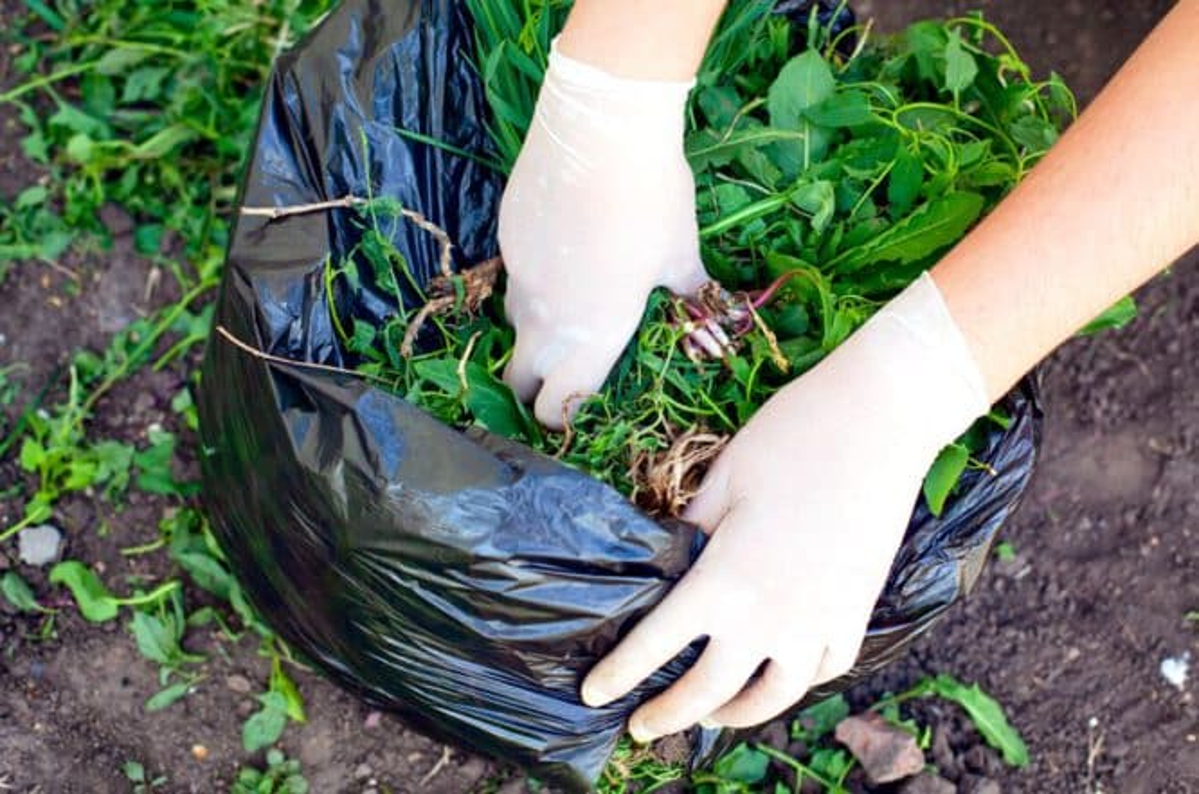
[INFO] viewer distance to the dry root clump seen at [450, 297]: 35 in
[INFO] estimated width of the white latex glove seen at [803, 524]: 3 in
[INFO] straight-line distance the small stone seen at [881, 748] to the glove cuff seen at [926, 362]: 10 in
